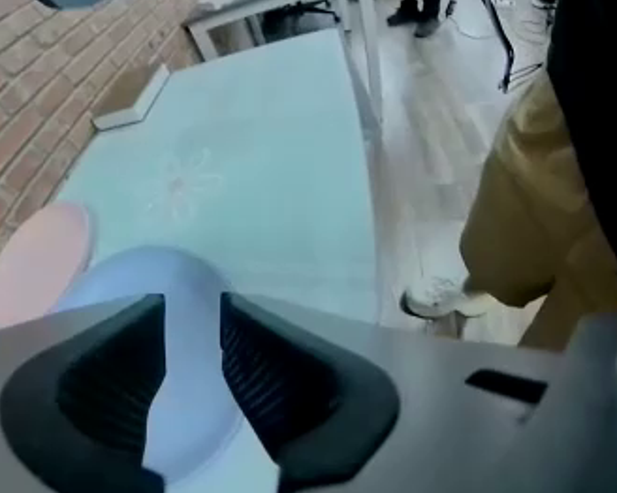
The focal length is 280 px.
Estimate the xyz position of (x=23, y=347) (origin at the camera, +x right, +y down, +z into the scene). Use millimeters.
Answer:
(-70, 34, 53)

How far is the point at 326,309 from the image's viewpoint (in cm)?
30.8

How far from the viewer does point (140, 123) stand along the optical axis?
0.542 m

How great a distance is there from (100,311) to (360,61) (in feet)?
7.209

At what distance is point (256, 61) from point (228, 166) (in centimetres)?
33.5

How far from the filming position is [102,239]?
38.9 cm

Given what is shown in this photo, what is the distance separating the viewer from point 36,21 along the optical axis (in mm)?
306

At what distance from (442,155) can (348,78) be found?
1.025 m

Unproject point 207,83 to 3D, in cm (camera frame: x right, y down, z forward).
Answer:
(-21.5, -37.5, 56.1)

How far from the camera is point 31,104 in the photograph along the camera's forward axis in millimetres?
358

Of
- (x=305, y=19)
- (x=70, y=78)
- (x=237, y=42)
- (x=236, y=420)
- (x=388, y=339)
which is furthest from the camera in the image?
(x=305, y=19)

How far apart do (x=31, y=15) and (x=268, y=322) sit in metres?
0.807

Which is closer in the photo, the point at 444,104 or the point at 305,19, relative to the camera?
the point at 444,104

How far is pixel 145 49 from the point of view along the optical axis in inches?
28.10

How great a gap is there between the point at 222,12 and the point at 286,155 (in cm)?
99.5

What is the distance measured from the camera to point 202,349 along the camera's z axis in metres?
0.289

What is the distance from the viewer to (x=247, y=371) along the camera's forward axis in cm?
10.8

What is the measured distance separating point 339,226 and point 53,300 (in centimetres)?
41.6

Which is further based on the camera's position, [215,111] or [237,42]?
[237,42]

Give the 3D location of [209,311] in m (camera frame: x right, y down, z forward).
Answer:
(-0.100, 0.073, 0.303)

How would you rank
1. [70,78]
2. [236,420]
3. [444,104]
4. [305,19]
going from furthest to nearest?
[305,19] → [444,104] → [70,78] → [236,420]

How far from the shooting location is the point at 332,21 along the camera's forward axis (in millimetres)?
2184

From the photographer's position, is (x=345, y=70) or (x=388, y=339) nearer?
(x=388, y=339)
